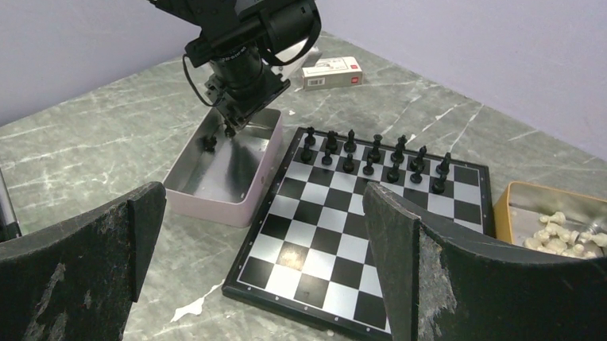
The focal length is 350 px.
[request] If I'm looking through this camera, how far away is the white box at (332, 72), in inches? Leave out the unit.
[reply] 25.3
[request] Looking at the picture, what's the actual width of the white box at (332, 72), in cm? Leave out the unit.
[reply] 5.9
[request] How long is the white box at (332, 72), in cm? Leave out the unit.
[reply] 11.5
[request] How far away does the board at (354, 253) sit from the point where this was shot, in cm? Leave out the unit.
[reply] 39.5
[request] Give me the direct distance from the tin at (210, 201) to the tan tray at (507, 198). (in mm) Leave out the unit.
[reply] 353
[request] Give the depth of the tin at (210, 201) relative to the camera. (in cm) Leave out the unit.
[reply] 41.8
